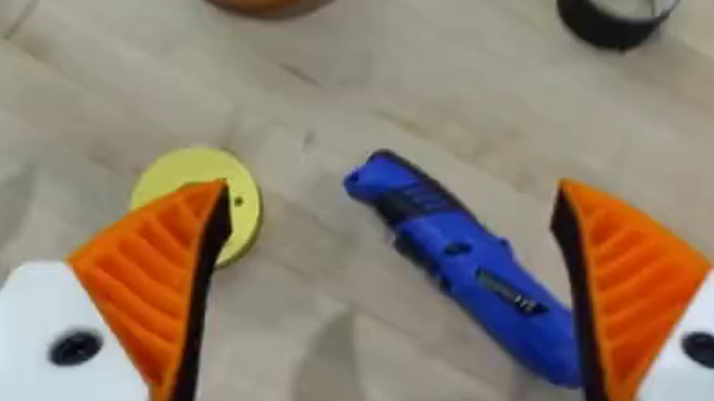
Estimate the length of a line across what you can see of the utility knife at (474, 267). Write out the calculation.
Physical size: about 5.3 cm
Edge pixels: (448, 295), (503, 238)
Size in pixels = sqrt((503 - 448)^2 + (295 - 238)^2) = 79 px
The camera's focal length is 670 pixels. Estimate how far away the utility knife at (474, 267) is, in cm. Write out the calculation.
Depth = focal length * physical size / size in pixels = 670 * 5.3 / 79 = 44.9 cm
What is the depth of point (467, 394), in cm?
45.5
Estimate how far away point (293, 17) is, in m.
0.540
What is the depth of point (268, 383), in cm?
45.0
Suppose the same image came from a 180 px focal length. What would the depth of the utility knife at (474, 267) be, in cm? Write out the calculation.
Depth = focal length * physical size / size in pixels = 180 * 5.3 / 79 = 12.1 cm
